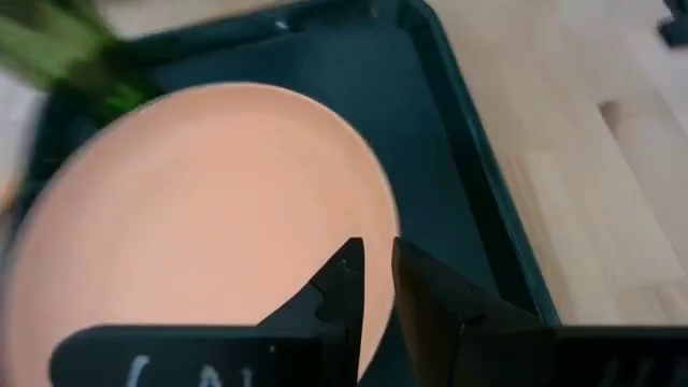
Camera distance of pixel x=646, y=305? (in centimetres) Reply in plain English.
Depth: 20.0 cm.

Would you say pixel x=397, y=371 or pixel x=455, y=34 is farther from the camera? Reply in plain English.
Pixel x=455, y=34 sits farther back.

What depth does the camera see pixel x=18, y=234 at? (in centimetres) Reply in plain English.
About 25.2 cm from the camera.

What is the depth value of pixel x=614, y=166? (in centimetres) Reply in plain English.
About 23.4 cm.

